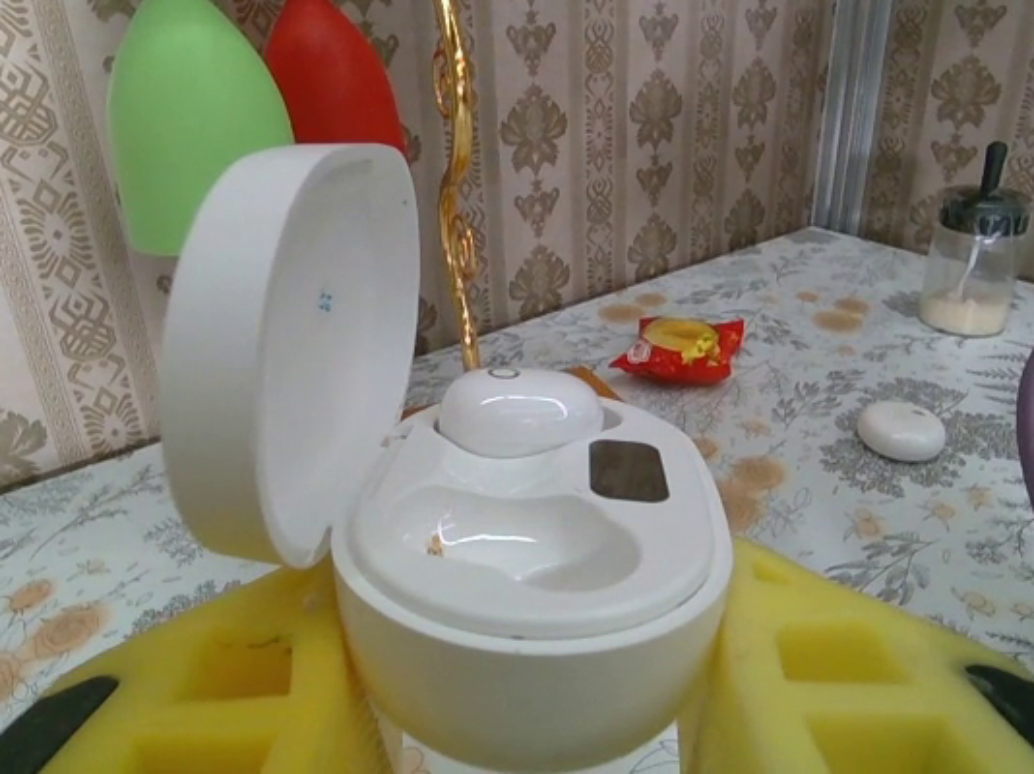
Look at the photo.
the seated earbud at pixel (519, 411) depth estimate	8.9cm.
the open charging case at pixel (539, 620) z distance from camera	5.8cm.
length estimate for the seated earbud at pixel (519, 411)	2.0cm.
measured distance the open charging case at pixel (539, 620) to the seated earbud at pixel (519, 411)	3.3cm.
